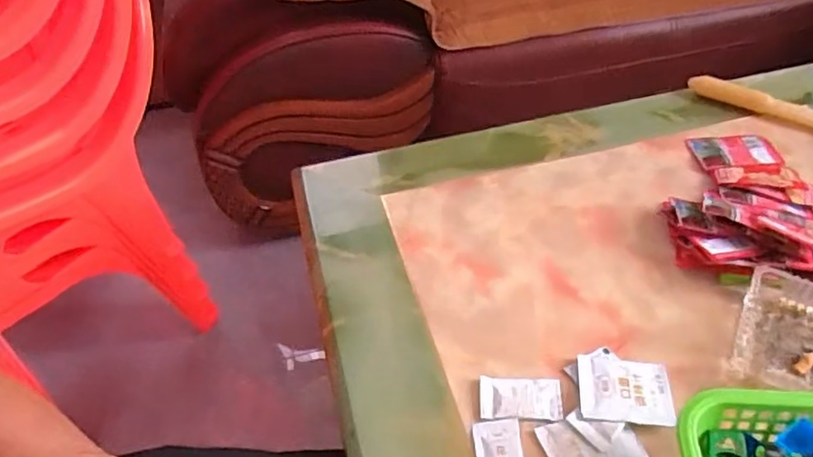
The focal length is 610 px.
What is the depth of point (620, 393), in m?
0.534
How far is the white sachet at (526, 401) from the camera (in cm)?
54.4
